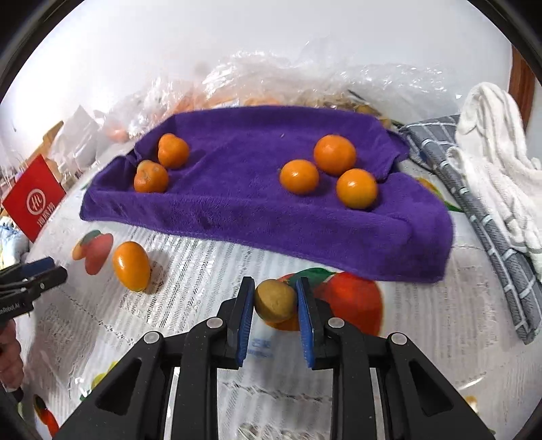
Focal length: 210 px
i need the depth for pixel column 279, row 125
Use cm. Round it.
27 centimetres or so.
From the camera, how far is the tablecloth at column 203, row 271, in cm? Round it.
Its depth is about 15 centimetres.
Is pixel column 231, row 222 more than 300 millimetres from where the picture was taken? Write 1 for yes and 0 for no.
0
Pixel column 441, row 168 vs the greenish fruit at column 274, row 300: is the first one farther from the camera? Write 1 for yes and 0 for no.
1
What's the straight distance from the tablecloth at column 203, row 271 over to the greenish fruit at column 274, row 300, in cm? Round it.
approx 7 centimetres
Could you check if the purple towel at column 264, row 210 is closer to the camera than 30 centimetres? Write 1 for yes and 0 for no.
1
